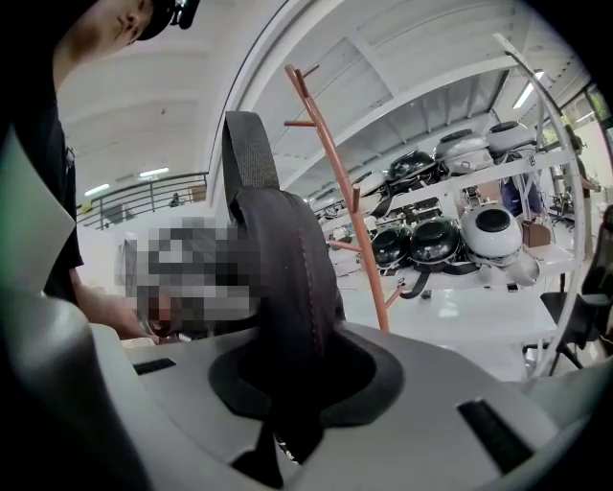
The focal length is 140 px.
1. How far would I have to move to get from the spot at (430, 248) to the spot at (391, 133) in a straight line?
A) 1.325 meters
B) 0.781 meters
B) 0.781 meters
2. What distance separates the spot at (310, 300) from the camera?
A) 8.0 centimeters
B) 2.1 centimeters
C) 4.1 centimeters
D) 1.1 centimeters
A) 8.0 centimeters
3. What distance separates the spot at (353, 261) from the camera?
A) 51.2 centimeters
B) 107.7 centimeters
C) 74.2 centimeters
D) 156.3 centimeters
B) 107.7 centimeters
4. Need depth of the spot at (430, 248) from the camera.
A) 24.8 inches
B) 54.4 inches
A) 24.8 inches
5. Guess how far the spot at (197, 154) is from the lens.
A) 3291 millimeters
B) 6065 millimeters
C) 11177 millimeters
A) 3291 millimeters
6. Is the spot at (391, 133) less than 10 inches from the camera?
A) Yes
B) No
B) No
